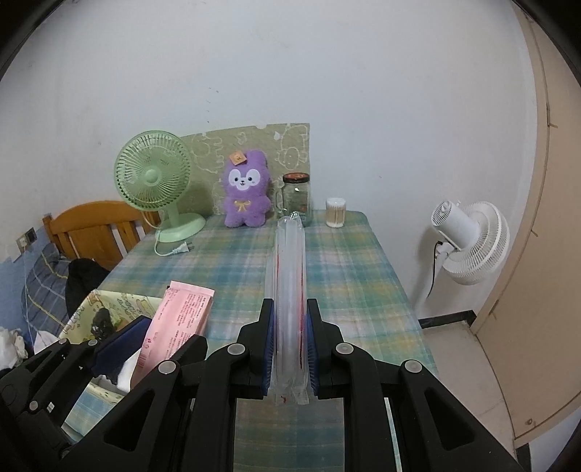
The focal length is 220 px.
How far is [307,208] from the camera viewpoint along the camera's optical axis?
606 mm

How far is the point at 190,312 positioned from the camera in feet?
0.43

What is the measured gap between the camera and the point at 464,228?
0.52m

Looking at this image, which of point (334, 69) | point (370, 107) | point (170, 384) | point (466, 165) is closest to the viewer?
point (170, 384)

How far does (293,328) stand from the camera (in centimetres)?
10.1

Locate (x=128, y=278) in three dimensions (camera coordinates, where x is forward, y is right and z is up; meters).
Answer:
(0.453, -0.401, -0.072)

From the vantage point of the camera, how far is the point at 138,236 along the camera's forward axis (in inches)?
30.89

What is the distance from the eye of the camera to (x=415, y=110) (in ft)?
1.71

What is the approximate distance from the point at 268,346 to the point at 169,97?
2.546ft

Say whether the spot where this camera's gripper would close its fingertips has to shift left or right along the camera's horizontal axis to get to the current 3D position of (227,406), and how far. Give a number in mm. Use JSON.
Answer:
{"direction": "left", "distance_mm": 19}

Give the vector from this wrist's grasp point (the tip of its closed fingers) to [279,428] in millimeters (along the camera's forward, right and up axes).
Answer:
(74, -12, -176)

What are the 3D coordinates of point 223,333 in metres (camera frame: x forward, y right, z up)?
(0.332, -0.105, -0.134)

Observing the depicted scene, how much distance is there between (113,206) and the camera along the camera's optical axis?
68.7 centimetres

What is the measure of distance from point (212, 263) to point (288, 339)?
434mm

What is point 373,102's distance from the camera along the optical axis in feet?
1.73

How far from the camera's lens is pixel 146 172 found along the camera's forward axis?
0.44 m

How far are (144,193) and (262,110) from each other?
40.2cm

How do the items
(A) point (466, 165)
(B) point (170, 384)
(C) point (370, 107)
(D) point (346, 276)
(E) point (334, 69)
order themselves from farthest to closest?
(A) point (466, 165) > (C) point (370, 107) > (E) point (334, 69) > (D) point (346, 276) > (B) point (170, 384)

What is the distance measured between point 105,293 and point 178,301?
253 millimetres

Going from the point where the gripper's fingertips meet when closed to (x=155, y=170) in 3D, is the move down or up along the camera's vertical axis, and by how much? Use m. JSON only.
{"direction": "up", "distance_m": 0.231}

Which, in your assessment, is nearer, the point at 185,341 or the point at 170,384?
the point at 170,384

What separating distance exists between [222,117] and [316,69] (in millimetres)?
313

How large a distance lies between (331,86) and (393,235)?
1.811 ft

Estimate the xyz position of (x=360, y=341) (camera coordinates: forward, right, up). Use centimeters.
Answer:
(30.5, 10.8, -13.8)

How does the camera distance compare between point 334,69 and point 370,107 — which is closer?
point 334,69

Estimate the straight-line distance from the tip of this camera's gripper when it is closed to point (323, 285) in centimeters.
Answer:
30.0

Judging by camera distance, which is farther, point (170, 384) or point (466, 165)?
point (466, 165)
